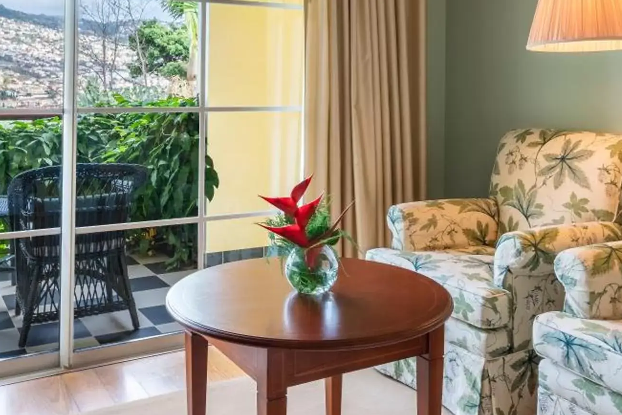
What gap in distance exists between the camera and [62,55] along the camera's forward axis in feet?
9.63

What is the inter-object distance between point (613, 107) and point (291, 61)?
1.41 m

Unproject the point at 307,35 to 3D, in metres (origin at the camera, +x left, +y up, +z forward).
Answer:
(0.02, 0.75, 3.23)

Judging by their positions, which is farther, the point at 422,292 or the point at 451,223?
the point at 451,223

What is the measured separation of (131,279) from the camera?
322 centimetres

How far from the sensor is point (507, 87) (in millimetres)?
3398

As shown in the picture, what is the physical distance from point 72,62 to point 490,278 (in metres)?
1.76

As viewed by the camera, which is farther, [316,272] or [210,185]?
[210,185]

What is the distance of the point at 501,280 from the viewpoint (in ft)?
7.89

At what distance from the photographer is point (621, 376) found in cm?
188

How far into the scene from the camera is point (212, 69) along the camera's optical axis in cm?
325

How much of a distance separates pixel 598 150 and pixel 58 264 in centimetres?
215

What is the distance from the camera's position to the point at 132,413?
262 cm

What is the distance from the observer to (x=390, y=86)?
135 inches

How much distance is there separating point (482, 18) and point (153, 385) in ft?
7.19

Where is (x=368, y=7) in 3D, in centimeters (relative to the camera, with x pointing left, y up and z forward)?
(-26, 90, 332)

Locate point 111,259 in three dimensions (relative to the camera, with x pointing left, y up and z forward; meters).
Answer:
(0.83, -0.21, 3.15)

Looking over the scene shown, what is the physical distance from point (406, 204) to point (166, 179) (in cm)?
104

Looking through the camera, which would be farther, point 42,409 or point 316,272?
point 42,409

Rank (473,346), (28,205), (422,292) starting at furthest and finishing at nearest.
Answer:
(28,205) → (473,346) → (422,292)

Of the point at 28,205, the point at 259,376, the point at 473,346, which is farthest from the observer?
the point at 28,205

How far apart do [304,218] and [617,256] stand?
96 cm

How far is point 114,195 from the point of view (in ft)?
10.2
